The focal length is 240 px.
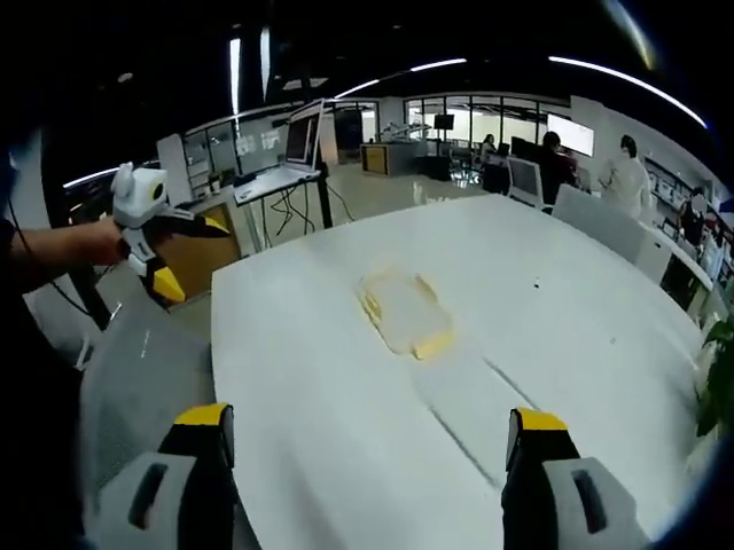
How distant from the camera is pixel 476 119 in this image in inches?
162.51

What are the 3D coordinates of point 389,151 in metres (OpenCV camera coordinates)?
(0.420, -2.870, 4.189)

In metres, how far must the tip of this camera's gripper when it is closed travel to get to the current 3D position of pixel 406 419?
0.141

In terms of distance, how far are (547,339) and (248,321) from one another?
1.626ft

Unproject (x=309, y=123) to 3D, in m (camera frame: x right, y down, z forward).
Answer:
(-0.186, -0.545, 0.603)

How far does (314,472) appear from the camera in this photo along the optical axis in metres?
0.194

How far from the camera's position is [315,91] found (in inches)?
171.84

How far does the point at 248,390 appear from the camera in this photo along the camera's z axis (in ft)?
0.901

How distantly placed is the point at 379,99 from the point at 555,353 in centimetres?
689.2

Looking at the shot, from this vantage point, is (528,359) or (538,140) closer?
(528,359)

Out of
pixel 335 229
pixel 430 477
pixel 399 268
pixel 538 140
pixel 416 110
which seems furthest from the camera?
pixel 416 110

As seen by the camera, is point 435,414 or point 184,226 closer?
point 435,414

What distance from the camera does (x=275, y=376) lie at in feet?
0.963

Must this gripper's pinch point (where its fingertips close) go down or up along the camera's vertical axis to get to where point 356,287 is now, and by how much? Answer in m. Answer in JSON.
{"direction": "up", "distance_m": 0.071}

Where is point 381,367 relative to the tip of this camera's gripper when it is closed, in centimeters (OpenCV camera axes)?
(0.5, 3.6, 17.2)

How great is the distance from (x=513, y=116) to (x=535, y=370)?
598.1 centimetres

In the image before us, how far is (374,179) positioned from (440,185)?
133.2 cm

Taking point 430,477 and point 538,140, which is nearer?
point 430,477

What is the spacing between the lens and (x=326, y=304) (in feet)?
1.326

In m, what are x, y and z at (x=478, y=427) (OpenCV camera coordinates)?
(0.122, 0.146, 0.219)

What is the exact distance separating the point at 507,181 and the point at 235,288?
166.47 inches

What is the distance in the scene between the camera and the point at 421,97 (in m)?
4.683

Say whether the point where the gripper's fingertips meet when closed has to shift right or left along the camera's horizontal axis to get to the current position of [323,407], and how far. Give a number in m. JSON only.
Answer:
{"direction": "left", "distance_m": 0.063}

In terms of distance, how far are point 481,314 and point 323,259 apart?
34.2cm

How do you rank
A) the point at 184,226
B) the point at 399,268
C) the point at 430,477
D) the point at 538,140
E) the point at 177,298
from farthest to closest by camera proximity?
the point at 538,140 > the point at 399,268 > the point at 184,226 > the point at 177,298 > the point at 430,477

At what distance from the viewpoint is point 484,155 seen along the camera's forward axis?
3.784m

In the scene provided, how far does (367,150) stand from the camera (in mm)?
4595
